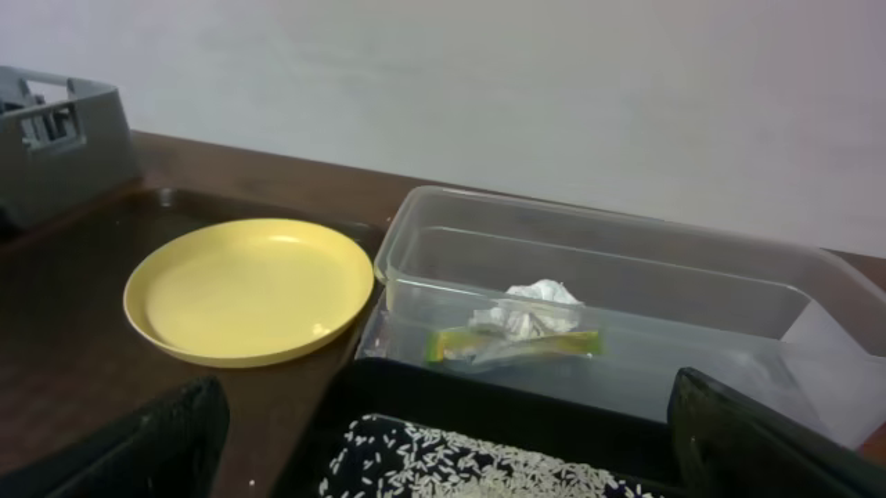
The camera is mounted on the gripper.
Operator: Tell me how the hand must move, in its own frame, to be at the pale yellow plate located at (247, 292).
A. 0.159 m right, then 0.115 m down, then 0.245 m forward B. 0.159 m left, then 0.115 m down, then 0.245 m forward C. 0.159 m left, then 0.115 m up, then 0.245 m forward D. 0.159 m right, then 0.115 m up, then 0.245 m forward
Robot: B
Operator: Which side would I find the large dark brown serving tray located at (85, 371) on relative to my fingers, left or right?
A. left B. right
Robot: A
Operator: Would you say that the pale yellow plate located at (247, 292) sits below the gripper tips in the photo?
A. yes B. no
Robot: B
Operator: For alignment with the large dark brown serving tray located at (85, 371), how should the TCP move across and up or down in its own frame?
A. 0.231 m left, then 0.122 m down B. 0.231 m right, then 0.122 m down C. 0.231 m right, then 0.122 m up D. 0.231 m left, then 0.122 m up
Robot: A
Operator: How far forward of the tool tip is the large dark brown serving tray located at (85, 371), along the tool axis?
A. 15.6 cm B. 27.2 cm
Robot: A
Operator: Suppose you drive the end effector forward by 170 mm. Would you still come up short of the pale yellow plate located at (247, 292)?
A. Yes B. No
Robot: A
